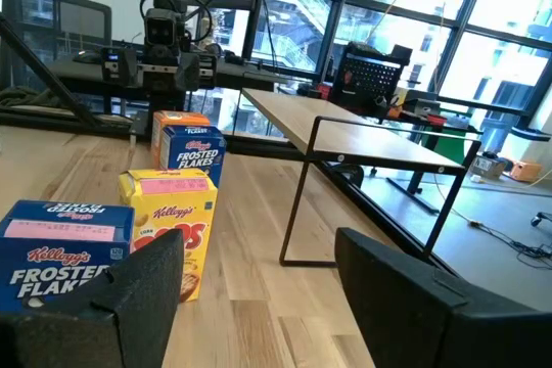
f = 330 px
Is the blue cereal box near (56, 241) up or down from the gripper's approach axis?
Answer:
down
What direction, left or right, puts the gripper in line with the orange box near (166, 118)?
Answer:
left
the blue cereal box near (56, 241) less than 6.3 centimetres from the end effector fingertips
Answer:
no
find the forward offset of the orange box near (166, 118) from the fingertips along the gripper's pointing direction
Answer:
345 millimetres
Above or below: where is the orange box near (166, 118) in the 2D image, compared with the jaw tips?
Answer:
above
